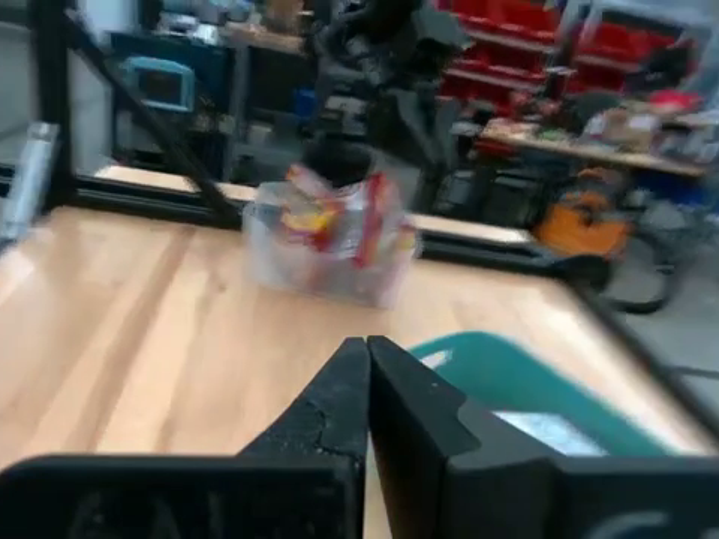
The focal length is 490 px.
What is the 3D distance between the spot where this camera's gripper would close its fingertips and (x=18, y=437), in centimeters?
31.4

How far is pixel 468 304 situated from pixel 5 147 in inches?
132.77

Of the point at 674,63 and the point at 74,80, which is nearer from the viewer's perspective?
the point at 74,80

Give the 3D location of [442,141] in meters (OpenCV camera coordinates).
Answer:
(0.072, -0.113, 0.432)

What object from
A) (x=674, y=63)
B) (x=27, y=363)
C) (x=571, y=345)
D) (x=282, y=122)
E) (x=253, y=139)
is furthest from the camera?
(x=674, y=63)

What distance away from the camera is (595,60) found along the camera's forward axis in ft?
14.201

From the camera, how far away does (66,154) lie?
58.5 cm

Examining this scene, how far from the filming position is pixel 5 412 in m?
0.316

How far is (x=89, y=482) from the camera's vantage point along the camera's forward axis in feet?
0.108

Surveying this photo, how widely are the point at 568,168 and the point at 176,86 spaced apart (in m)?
2.360

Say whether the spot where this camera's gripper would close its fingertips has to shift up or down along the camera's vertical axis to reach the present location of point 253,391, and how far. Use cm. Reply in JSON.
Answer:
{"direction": "down", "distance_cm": 8.3}

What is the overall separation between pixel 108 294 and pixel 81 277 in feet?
0.136

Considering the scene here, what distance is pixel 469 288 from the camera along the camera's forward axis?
658mm

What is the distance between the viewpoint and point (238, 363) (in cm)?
42.1

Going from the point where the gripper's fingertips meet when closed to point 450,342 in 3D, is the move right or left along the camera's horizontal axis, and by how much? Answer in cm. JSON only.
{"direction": "right", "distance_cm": 7.1}

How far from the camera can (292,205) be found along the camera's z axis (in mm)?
549

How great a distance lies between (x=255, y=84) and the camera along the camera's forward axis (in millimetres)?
2836

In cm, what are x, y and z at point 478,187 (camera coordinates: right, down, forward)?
(69.9, -48.4, 293.1)

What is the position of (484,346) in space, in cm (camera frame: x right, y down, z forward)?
(10.1, 6.3, 40.2)

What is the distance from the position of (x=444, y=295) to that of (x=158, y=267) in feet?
1.147

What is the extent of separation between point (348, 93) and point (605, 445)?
0.341 metres

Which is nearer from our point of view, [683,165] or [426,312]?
[426,312]

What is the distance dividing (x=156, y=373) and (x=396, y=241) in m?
0.275

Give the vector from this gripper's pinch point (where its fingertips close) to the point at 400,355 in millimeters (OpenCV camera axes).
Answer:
(7, -2, -16)

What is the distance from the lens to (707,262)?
375.0cm

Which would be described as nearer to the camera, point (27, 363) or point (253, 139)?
point (27, 363)

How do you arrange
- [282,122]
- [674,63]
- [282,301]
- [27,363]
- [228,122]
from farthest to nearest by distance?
[674,63], [282,122], [228,122], [282,301], [27,363]
